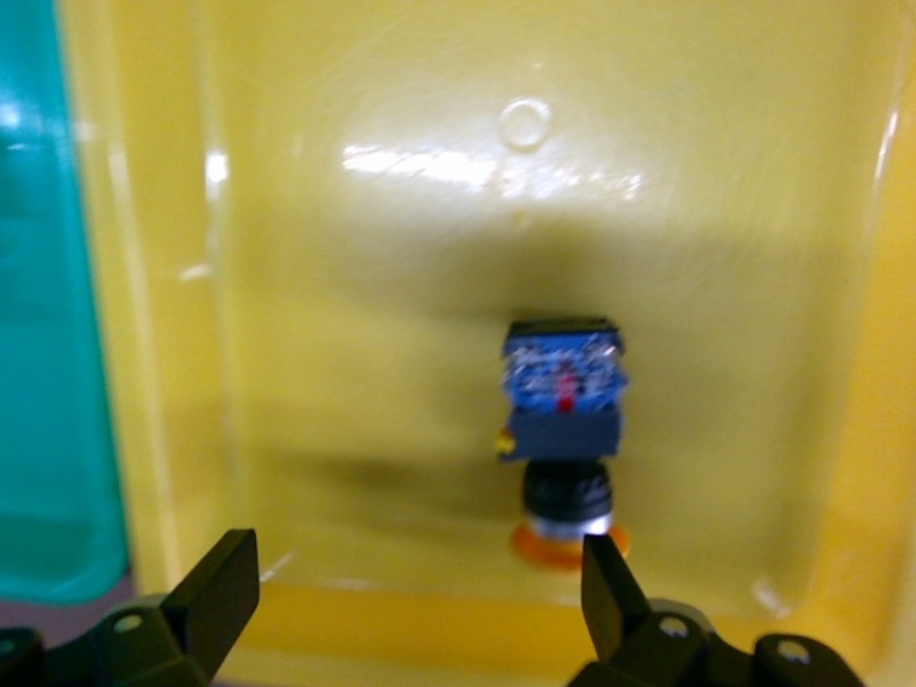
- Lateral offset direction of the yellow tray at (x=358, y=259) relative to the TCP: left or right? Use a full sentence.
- The side of the gripper that the yellow tray at (x=358, y=259) is on is the left.
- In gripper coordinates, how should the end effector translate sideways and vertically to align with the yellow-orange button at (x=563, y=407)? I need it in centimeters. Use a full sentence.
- The sideways and vertical offset from the gripper's axis to the yellow-orange button at (x=563, y=407) is 4.1 centimeters right and 4.1 centimeters up.
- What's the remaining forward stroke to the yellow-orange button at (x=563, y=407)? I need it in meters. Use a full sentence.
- For the fingertips to be even with the yellow-orange button at (x=563, y=407), the arm must advance 0.006 meters.
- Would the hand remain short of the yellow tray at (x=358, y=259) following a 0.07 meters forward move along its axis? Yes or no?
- No.
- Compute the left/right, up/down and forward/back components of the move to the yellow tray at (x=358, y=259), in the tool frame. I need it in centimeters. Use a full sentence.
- Using the gripper's own axes, the move from the fingertips to the yellow tray at (x=358, y=259) is 2.4 centimeters left, 8.6 centimeters up and 3.5 centimeters forward.
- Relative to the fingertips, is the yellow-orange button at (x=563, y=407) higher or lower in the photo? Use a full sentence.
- In the photo, the yellow-orange button at (x=563, y=407) appears higher than the fingertips.
